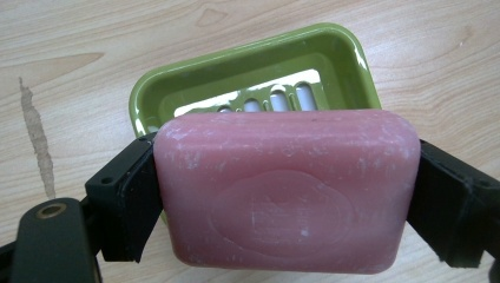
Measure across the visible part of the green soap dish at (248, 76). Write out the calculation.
True size ≈ 12.6 cm
Opposite edges: (131, 92), (366, 63)
Apparent size = √((366 − 131)² + (92 − 63)²) = 237 px
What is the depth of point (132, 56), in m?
0.166
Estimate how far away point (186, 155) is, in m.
0.074
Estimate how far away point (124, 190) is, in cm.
6.6
